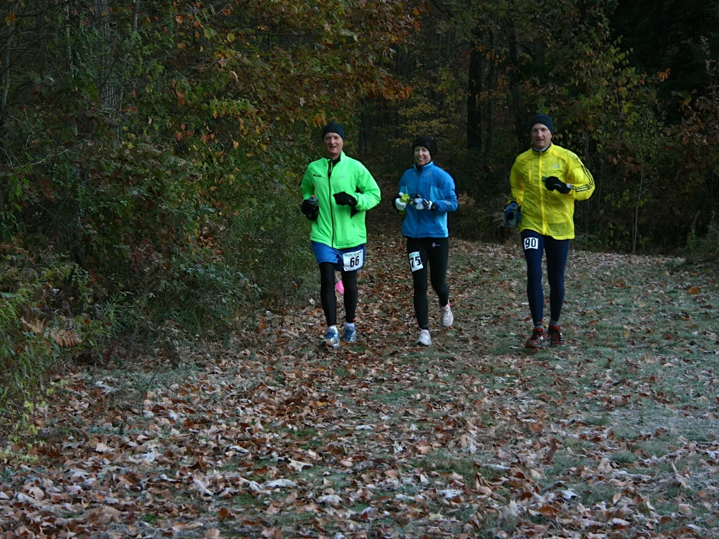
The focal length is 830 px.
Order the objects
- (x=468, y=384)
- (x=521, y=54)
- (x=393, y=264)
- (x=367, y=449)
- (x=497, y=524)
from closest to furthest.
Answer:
(x=497, y=524), (x=367, y=449), (x=468, y=384), (x=393, y=264), (x=521, y=54)

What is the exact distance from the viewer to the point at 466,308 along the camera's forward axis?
38.3ft

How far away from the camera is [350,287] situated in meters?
9.06

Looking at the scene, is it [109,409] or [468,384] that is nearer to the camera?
[109,409]

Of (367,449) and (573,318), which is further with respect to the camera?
(573,318)

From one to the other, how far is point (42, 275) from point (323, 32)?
266 inches

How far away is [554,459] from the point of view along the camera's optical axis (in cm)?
534

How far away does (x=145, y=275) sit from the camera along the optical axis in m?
8.34

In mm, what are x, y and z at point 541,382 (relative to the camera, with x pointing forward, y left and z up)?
(7593, -1659, -1026)

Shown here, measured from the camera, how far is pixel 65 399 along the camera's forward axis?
20.2 feet

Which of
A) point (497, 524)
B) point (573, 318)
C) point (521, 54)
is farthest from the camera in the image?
point (521, 54)

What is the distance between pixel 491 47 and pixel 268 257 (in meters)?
16.5

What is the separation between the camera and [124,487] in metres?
4.78

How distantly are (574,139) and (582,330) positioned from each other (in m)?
12.6

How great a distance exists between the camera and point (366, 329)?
10.3 m

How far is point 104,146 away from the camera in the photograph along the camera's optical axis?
784cm

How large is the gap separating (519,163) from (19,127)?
499 cm

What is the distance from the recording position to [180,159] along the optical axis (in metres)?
8.42

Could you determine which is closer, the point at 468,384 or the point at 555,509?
the point at 555,509

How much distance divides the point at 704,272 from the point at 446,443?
9.97 meters

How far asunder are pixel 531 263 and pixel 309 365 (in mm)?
2537

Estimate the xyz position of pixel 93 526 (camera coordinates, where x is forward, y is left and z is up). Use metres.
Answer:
(4.19, 1.35, -1.30)

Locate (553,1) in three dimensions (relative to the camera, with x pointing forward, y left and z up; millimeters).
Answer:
(22323, -5179, 7180)
